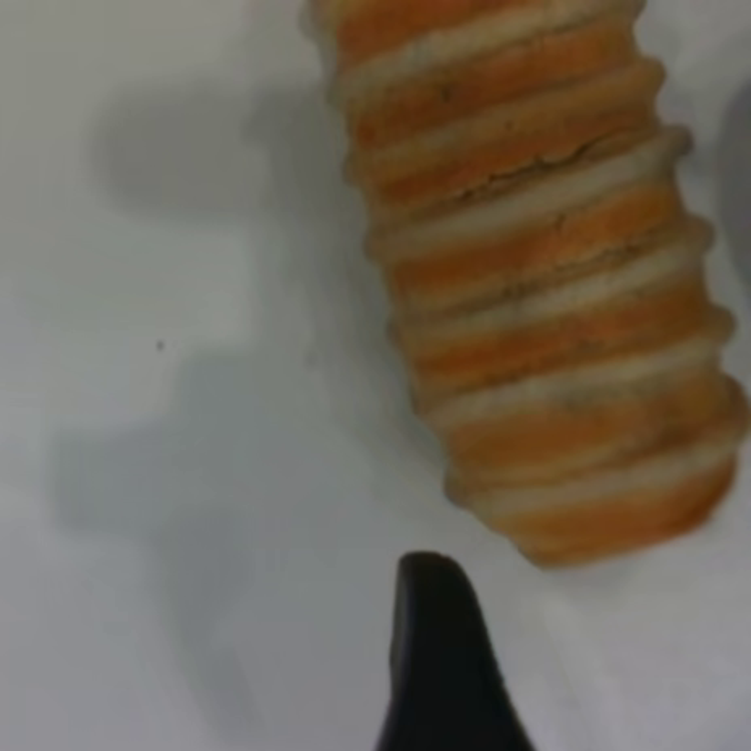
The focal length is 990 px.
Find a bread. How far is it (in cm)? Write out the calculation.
Position in the image: (526, 293)
Edge pixels: (389, 295), (701, 220)
Span in the image = √((701 − 389)² + (295 − 220)²) = 321 px
Real span ≈ 6.2 cm
Depth = focal length × real span ÷ span in the image = 990 × 6.2 ÷ 321 = 19.1 cm
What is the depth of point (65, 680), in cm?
25.9
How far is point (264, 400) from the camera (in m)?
0.244
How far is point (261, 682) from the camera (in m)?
0.256
